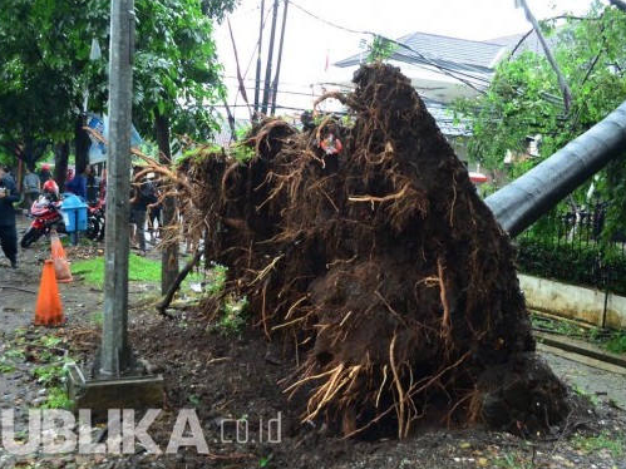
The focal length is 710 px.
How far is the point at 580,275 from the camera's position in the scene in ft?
34.1

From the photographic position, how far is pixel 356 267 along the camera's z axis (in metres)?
5.49

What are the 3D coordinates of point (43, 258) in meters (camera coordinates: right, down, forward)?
(-5.37, 0.47, 14.59)

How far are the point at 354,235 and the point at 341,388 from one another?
118 centimetres

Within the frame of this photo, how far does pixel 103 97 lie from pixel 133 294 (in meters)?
3.02

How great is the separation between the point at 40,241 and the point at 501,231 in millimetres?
14475

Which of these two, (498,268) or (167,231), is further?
(167,231)

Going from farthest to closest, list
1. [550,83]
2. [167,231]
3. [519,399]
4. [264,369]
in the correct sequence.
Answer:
1. [550,83]
2. [167,231]
3. [264,369]
4. [519,399]

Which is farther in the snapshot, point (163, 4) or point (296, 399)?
point (163, 4)

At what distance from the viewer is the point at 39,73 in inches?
578

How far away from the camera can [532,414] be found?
5295 millimetres

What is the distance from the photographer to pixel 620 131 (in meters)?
7.79

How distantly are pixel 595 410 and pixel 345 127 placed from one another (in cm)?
312

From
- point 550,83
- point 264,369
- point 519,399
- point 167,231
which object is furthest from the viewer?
point 550,83

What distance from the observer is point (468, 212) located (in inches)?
205

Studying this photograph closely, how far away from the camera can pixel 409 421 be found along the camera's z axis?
5.26 meters

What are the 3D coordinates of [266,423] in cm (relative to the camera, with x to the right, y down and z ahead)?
(-36, 148, 570)

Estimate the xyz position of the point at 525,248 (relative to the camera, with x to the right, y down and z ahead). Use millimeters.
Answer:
(3424, 234, 11321)

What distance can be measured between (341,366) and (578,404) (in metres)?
2.08

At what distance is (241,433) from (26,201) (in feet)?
90.8

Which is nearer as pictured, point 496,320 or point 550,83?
point 496,320

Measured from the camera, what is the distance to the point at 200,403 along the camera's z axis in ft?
19.7

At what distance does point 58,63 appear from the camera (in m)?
11.7
